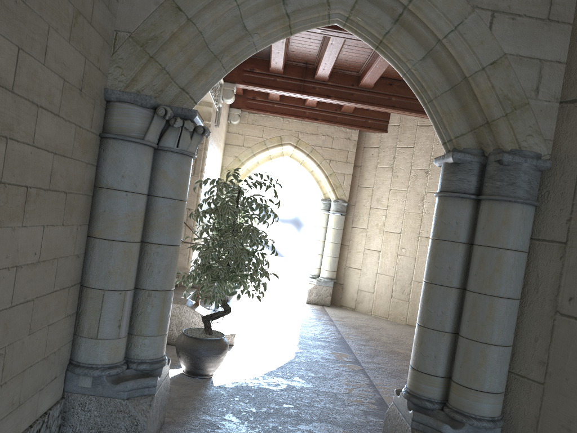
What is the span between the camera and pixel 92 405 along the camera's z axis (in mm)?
2317

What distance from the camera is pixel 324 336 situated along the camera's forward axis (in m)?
5.88

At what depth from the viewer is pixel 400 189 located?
7.82m

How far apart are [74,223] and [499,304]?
198 centimetres

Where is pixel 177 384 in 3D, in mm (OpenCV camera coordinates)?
(-796, 1032, 3568)

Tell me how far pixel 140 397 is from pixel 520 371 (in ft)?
6.14

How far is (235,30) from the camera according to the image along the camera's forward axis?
246 centimetres

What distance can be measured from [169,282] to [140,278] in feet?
0.49

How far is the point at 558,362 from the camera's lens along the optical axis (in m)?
2.33

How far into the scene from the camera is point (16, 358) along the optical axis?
5.87 ft

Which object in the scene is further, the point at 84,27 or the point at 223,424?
the point at 223,424

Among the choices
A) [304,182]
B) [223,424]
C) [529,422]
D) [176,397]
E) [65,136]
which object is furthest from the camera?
[304,182]

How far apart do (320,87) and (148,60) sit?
14.7 ft

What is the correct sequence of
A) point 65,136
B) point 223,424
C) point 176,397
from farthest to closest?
point 176,397 → point 223,424 → point 65,136

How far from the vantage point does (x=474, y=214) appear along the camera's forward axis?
2541mm

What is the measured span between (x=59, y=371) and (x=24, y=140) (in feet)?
3.65

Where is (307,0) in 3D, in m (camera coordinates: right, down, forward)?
(0.09, -1.19, 2.47)

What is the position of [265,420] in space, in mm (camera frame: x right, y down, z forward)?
(-148, 1143, 3153)

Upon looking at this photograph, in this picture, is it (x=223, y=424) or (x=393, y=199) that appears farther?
(x=393, y=199)

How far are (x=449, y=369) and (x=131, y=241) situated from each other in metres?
1.71

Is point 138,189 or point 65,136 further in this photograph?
point 138,189

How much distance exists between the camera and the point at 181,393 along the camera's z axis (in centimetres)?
341

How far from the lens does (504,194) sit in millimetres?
2394
